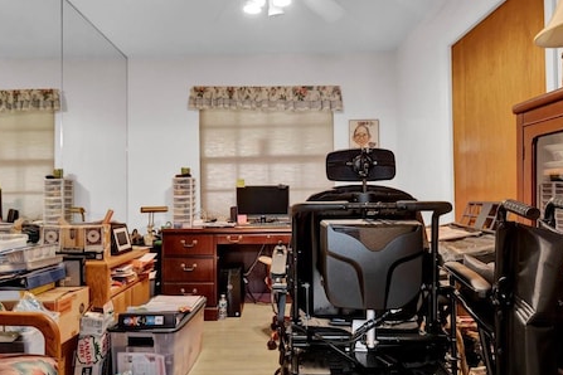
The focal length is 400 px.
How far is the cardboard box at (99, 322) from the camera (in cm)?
222.5
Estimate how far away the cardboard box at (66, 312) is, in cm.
212.3
